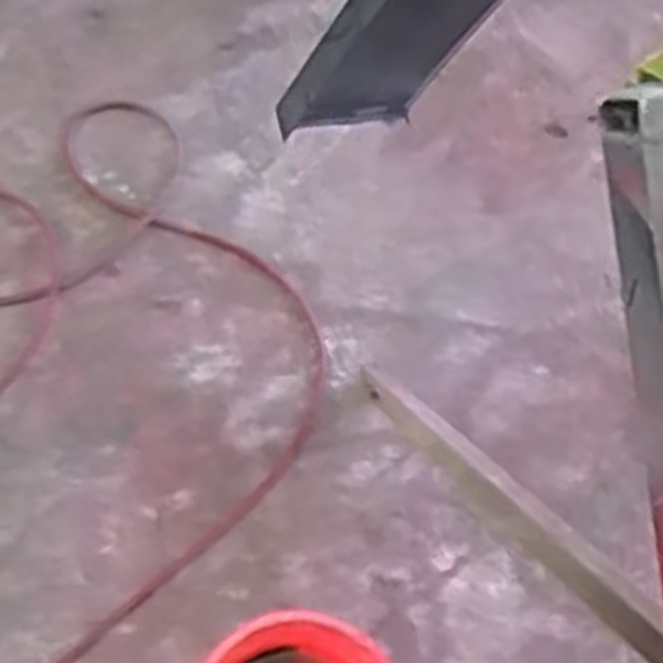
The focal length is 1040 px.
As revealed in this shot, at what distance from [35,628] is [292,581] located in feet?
1.147

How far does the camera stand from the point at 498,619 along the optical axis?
146.2cm

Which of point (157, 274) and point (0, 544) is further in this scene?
point (157, 274)

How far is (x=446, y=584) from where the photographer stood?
1.485 meters

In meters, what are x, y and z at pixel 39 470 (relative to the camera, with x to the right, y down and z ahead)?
(-0.422, 0.201, 1.513)

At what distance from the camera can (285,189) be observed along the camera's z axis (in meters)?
1.775

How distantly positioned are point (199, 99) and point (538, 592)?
1045 millimetres

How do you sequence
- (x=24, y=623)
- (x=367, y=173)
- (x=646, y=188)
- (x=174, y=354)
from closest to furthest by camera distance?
(x=646, y=188), (x=24, y=623), (x=174, y=354), (x=367, y=173)

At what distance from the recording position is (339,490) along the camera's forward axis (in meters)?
1.536

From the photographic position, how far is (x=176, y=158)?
1829 mm

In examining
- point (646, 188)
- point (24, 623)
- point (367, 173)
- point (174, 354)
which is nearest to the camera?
point (646, 188)

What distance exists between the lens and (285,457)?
1.565 meters

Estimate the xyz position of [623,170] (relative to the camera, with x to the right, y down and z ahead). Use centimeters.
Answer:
(19.0, -10.5, 67.2)

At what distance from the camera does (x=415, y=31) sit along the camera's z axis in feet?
4.174

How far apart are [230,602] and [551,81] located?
1.146 meters

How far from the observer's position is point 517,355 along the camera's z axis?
1679 mm

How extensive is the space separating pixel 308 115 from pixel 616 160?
2.398ft

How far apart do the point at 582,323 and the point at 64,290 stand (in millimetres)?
854

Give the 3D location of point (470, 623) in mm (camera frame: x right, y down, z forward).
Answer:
(196, 410, 1457)

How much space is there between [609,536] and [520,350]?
0.327 m

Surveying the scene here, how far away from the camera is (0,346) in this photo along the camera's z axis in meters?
1.616

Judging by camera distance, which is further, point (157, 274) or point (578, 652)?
point (157, 274)

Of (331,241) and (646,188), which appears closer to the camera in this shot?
(646,188)
